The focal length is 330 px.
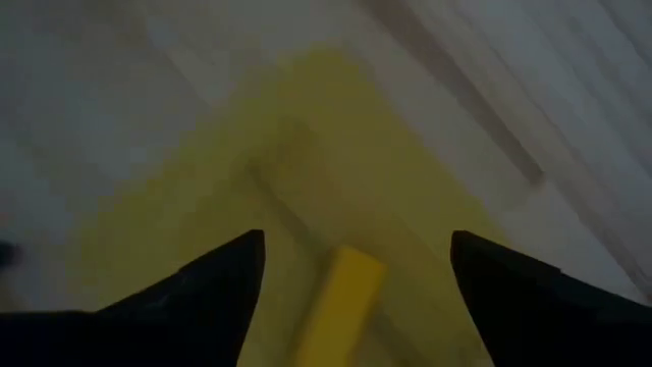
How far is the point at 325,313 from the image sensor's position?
0.168m

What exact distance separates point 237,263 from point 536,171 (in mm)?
201

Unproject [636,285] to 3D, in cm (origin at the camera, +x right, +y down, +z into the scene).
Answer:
(19.5, 6.4, 20.7)

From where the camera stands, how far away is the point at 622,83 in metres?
0.222

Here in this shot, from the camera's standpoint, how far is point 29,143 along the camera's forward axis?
176 millimetres

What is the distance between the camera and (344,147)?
0.640 feet

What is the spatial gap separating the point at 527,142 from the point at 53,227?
280 mm

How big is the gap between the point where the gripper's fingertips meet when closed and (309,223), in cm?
8.1

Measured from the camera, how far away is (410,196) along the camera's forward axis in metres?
0.196

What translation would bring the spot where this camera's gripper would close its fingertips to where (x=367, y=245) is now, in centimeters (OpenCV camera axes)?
(1.1, 1.6, 8.1)

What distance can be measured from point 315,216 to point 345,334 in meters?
0.064

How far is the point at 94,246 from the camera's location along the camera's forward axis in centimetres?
17.5

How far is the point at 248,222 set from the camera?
0.604 feet

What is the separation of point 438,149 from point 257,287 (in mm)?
147

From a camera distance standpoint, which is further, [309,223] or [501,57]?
[501,57]

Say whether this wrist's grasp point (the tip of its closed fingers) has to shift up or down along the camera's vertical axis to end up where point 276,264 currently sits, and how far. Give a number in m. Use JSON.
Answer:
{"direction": "down", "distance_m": 0.026}

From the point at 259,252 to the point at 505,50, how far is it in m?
0.209

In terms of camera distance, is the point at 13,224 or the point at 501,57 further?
the point at 501,57

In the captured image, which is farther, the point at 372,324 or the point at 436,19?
the point at 436,19

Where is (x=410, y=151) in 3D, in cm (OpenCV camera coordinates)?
(4.9, -2.0, 19.9)

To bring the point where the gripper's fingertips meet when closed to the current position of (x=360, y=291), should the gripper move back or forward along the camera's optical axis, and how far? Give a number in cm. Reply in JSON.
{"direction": "forward", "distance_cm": 6.4}

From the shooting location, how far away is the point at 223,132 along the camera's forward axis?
0.188 metres

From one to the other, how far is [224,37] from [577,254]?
25.4 centimetres

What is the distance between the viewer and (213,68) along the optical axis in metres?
0.191

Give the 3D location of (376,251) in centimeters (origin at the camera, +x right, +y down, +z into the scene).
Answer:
(2.7, 3.8, 19.0)
